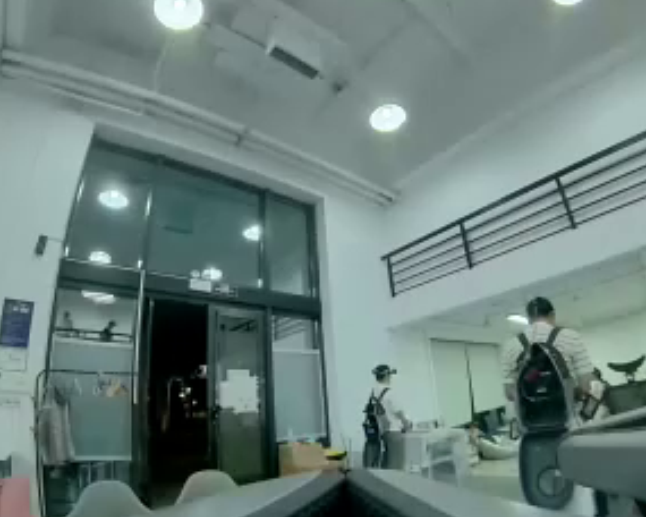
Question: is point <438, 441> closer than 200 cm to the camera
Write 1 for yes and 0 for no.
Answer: 0

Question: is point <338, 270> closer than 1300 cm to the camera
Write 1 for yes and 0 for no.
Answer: 1

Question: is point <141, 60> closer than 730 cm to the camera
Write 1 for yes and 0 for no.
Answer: 1

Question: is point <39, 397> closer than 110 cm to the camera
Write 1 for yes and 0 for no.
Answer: 0

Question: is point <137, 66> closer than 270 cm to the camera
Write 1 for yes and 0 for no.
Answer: 0

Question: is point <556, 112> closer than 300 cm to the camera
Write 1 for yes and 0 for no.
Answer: 0

